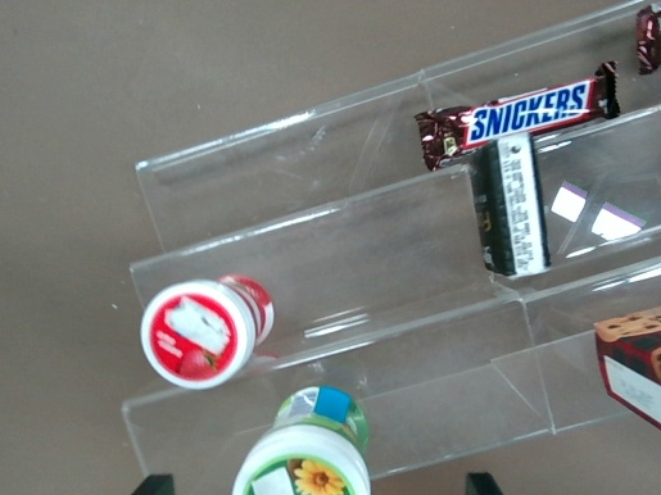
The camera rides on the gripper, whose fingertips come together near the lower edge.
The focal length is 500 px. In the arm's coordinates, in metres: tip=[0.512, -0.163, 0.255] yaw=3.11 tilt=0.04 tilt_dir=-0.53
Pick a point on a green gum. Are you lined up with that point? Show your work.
Green gum: pixel (303, 494)
Where the gripper would land: (334, 428)
Error right in the image ≈ -0.011 m
Error up in the image ≈ -0.022 m
Image right, in the arm's axes = (cos(yaw), sin(yaw)) = (cos(3.11), sin(3.11)) = (-1.000, 0.032)
Image up, in the arm's axes = (-sin(yaw), cos(yaw)) = (-0.032, -1.000)
Move = error right × image right + error up × image up = -0.011 × (-1.000, 0.032) + (-0.022) × (-0.032, -1.000) = (0.012, 0.022) m
New position = tip + move = (0.512, -0.163) + (0.012, 0.022) = (0.524, -0.141) m
Distance to move = √(0.012² + 0.022²) = 0.025 m
Lined up (within 0.02 m)? 0.025 ≥ 0.02, so no
